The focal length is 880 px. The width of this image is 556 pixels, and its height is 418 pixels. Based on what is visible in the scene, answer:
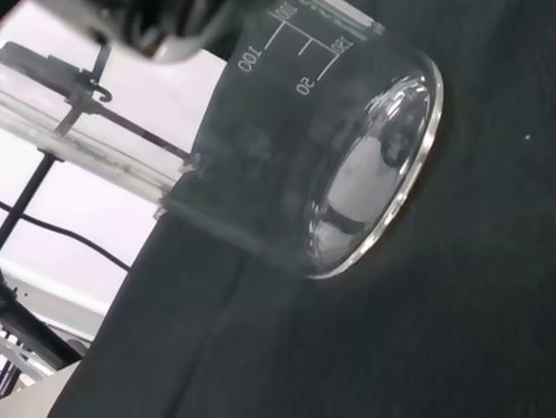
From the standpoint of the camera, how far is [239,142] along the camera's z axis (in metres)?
0.22

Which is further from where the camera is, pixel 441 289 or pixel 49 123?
pixel 49 123

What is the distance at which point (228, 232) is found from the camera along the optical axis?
0.21 m

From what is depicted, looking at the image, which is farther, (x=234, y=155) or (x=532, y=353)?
(x=234, y=155)

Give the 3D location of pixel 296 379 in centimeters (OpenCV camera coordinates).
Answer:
(0.4, 3.8, 20.0)

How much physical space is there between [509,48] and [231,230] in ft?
0.25

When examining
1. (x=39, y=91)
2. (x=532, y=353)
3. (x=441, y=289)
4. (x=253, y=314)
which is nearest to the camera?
(x=532, y=353)

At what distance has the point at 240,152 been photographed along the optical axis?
0.22 m

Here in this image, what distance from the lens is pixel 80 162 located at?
0.20 m

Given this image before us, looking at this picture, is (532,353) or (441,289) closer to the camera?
(532,353)

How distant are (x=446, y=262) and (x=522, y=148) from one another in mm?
25

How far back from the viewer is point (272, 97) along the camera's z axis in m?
0.23

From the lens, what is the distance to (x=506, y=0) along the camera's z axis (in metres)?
0.20

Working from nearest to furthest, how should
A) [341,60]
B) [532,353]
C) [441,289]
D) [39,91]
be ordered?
1. [532,353]
2. [441,289]
3. [39,91]
4. [341,60]

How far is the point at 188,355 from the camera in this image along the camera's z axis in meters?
0.30

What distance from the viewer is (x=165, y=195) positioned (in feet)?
0.67

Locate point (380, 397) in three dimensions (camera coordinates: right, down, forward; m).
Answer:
(0.018, 0.034, 0.159)

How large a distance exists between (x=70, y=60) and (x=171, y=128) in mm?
27

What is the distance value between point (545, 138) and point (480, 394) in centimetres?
4.6

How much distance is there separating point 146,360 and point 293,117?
0.514 ft

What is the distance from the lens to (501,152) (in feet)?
0.53

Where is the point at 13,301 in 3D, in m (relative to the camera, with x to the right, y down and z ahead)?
(-0.183, 0.064, 0.640)

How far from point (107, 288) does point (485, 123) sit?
2.06 metres
